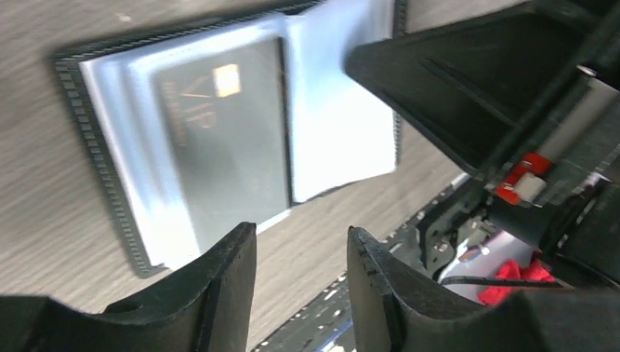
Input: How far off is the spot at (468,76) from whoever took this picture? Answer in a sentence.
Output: The spot at (468,76) lies at roughly 158 mm from the camera.
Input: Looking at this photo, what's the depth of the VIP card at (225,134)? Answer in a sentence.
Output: In this image, the depth of the VIP card at (225,134) is roughly 160 mm.
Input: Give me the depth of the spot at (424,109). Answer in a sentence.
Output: The distance between the camera and the spot at (424,109) comes out to 170 mm.
